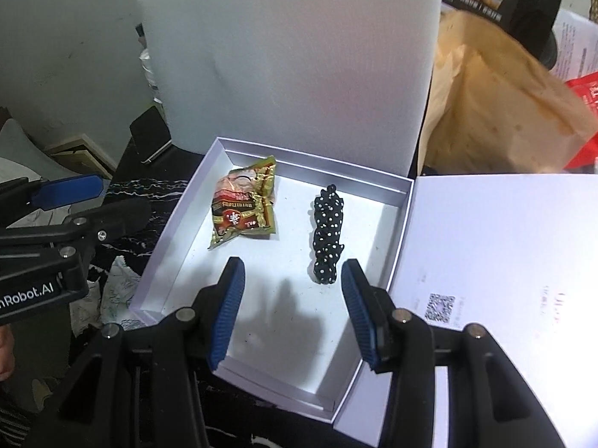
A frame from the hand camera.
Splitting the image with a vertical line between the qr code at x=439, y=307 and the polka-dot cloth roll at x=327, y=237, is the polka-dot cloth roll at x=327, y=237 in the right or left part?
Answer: Left
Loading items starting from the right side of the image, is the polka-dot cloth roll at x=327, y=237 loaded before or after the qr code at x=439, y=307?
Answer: After
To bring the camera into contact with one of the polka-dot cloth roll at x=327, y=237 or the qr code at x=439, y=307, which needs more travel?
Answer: The polka-dot cloth roll
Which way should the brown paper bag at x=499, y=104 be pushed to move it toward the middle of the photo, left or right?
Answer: Left
